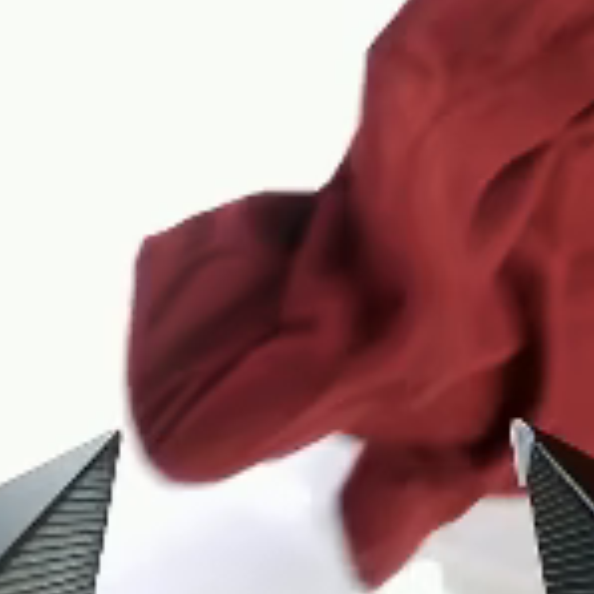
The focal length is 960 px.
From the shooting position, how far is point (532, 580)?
0.414 m

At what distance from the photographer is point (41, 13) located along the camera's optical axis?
0.888 feet

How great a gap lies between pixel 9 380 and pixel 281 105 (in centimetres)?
12.2

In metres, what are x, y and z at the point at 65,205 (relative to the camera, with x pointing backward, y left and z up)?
(-0.287, 0.069, 0.027)

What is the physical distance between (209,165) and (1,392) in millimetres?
95

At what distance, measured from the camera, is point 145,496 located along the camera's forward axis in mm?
324

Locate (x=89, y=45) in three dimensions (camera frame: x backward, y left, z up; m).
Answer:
(-0.279, 0.060, 0.073)

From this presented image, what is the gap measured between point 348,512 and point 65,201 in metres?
0.157

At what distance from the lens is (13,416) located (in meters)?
0.296

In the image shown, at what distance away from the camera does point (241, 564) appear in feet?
1.145

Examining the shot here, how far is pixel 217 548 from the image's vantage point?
0.343 meters

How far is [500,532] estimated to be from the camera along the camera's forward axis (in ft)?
1.312

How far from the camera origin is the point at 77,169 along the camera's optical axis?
0.286 m

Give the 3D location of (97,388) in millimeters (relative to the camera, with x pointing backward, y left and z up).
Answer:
(-306, 64, -29)

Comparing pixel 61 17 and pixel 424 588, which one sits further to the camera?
pixel 424 588

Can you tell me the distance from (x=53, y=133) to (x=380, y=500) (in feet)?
0.565

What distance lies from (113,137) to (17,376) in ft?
0.258

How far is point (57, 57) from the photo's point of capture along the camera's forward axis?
0.275m

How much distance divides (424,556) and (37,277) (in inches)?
7.65
